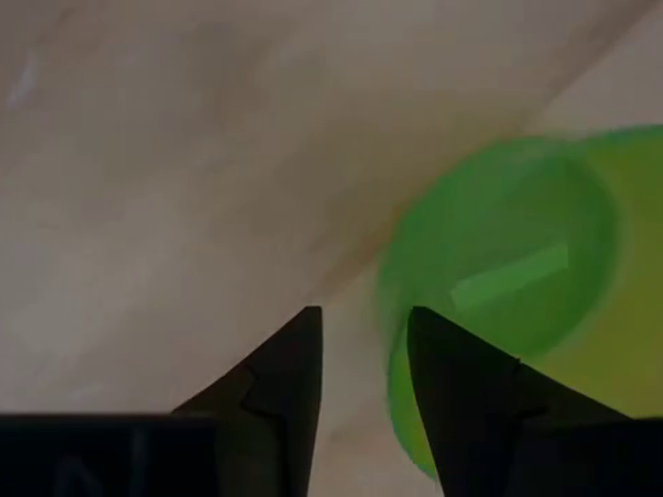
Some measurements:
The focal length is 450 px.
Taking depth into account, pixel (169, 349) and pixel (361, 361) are 7.3 cm apart.
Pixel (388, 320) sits 17.3 cm from the camera.
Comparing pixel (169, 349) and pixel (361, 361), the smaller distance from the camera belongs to pixel (169, 349).
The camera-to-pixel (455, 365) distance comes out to 7.6 cm.
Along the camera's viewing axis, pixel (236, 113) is 12.8 cm out.
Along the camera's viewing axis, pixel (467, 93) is 14.4 cm out.
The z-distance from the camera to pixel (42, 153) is 11.9 cm.
